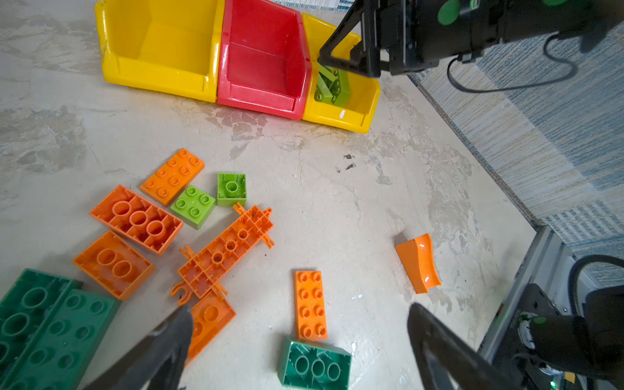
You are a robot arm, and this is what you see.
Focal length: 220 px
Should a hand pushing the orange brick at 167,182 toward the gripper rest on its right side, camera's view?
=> no
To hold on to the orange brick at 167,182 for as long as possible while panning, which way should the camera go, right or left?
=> left
